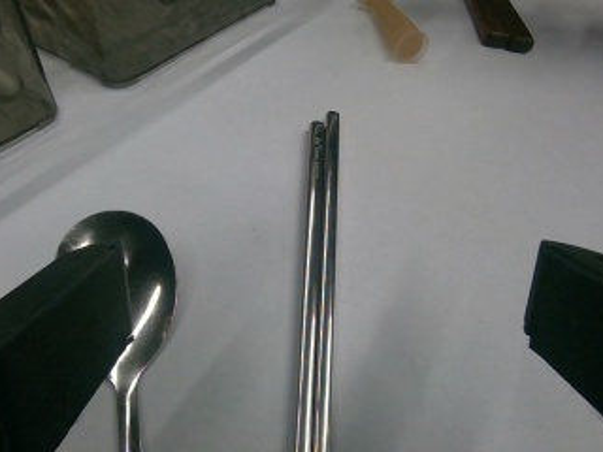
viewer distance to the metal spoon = 0.126 m.
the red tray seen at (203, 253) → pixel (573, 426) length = Not in this picture.
